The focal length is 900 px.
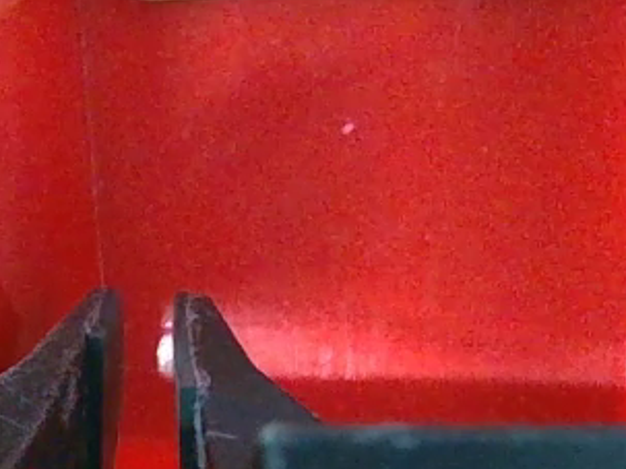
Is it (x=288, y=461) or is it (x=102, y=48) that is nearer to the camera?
(x=288, y=461)

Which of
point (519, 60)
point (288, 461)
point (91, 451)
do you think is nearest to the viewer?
point (288, 461)

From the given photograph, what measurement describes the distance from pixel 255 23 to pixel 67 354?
79mm

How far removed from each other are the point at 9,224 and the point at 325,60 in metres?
0.064

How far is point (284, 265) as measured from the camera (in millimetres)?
174

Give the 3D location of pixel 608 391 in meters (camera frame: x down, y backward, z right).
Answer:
(0.029, -0.176, 0.053)

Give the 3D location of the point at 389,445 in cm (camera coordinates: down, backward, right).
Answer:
(0.8, -3.5, 0.3)

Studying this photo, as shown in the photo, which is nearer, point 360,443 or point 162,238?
point 360,443

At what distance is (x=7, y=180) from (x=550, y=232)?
0.096 meters

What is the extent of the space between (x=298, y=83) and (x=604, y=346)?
0.074 metres

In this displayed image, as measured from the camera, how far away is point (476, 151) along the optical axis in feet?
0.545

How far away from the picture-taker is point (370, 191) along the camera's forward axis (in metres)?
0.169

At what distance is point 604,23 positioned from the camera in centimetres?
15.9

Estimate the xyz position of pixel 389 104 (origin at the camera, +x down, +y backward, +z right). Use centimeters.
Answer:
(-2.4, -16.5, 1.3)

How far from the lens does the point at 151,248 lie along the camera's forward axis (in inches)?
6.89

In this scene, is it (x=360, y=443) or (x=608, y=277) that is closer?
(x=360, y=443)

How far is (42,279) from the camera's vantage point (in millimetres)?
149

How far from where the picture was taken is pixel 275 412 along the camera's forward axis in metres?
0.092

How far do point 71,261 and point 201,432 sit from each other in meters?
0.085

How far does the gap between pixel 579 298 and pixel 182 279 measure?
74 mm

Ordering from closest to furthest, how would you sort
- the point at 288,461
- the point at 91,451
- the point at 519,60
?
the point at 288,461 < the point at 91,451 < the point at 519,60

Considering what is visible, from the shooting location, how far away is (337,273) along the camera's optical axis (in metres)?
0.173

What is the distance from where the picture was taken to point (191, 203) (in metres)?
0.172
